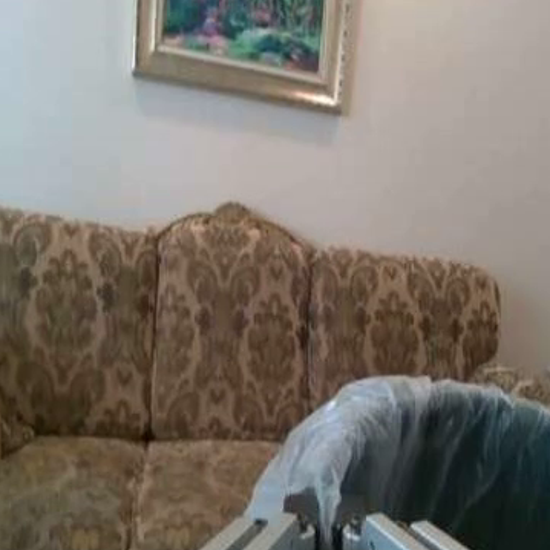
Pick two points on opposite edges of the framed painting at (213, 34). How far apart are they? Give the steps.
Real size ≈ 81.1 cm
Opposite edges: (136, 31), (347, 41)
Size in pixels = √((347 − 136)² + (41 − 31)²) = 211 px
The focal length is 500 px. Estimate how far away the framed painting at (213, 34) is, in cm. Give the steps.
Depth = focal length × real size ÷ size in pixels = 500 × 81.1 ÷ 211 = 192.2 cm
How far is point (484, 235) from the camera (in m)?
2.243
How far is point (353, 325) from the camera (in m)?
1.792
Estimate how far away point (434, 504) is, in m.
0.299
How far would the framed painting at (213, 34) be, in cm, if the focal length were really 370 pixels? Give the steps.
Depth = focal length × real size ÷ size in pixels = 370 × 81.1 ÷ 211 = 142.2 cm
